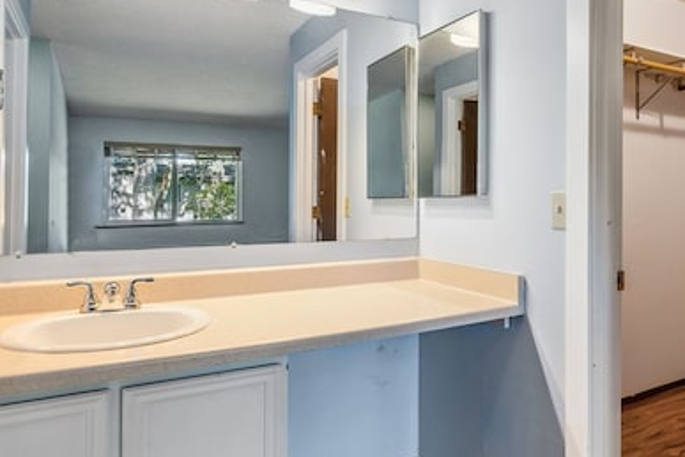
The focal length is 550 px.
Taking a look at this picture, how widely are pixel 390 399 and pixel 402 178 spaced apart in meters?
0.91

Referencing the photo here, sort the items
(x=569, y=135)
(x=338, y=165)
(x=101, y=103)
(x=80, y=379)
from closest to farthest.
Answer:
(x=80, y=379), (x=569, y=135), (x=101, y=103), (x=338, y=165)

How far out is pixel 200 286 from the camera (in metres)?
1.88

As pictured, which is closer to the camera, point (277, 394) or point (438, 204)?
point (277, 394)

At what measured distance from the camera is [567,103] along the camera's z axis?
1.44m

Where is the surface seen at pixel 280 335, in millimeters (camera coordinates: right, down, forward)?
(-145, 266, 1408)

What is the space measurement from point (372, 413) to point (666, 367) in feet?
6.50

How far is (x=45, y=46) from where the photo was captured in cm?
177

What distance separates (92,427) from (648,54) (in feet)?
9.64

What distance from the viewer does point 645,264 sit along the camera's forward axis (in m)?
2.92

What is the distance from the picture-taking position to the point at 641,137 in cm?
291

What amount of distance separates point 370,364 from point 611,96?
1364 mm

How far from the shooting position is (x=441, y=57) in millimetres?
2011

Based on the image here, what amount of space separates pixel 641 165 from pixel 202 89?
7.80 feet

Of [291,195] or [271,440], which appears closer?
[271,440]

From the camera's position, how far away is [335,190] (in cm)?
214

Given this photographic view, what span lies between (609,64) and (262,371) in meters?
1.20

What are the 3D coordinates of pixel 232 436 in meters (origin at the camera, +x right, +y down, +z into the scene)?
(-0.25, 0.49, 1.37)

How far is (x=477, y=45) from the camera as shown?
1.80m

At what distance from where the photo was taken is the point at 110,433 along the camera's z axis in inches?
50.7

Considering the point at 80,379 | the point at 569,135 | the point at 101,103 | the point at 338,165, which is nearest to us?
the point at 80,379

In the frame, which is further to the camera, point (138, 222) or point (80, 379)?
point (138, 222)

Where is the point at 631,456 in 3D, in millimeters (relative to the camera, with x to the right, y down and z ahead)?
(1307, 1030, 2330)
